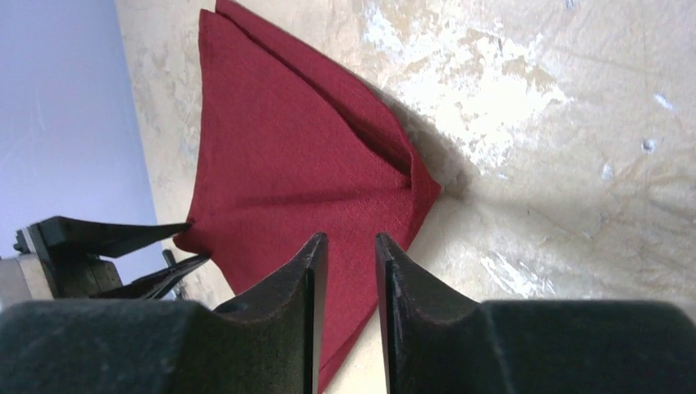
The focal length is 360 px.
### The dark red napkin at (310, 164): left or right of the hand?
From what I can see, left.

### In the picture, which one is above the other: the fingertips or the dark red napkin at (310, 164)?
In the picture, the dark red napkin at (310, 164) is above the fingertips.

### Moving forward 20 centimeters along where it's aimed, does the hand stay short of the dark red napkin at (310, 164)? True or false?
false

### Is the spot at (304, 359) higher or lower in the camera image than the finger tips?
In the camera image, the spot at (304, 359) appears lower than the finger tips.

